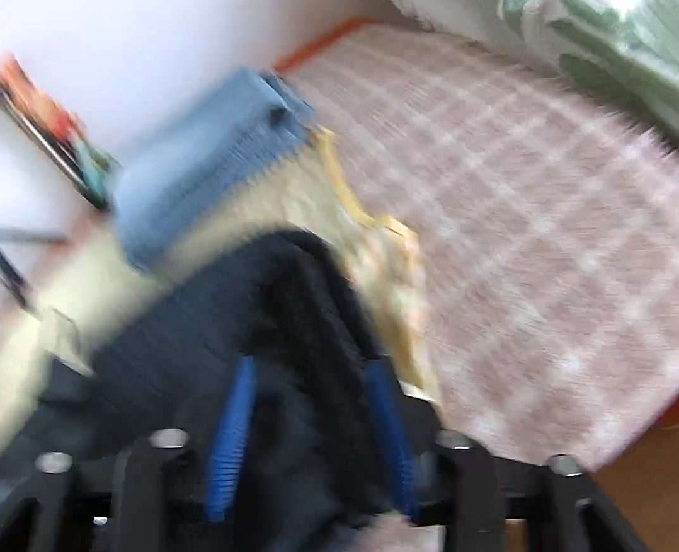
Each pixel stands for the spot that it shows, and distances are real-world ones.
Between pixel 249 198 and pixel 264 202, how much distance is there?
0.080 feet

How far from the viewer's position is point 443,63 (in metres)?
0.375

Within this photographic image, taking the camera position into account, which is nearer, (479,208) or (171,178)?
(479,208)

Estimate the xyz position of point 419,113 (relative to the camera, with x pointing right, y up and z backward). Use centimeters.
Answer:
(8.0, 15.6, -34.8)

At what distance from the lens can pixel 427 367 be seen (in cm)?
21.8

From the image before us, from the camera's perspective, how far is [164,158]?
1.397 feet

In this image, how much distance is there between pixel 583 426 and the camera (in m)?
0.162

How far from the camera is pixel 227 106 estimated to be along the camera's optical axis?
42.3 cm

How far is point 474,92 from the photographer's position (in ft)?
1.083

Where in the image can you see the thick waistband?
(303, 303)

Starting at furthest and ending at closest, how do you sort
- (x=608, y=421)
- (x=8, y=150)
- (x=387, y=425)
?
(x=8, y=150) > (x=608, y=421) > (x=387, y=425)

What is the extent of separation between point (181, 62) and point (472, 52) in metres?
0.449

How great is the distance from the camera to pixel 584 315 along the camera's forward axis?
0.630ft

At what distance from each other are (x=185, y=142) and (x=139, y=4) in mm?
282

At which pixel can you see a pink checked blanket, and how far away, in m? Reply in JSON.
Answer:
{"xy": [543, 221], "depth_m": 0.234}

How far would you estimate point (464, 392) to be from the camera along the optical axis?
203 millimetres

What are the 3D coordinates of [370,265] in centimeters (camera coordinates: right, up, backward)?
(2.1, 0.7, -26.6)

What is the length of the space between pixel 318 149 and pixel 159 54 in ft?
1.213

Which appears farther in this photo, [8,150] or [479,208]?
[8,150]
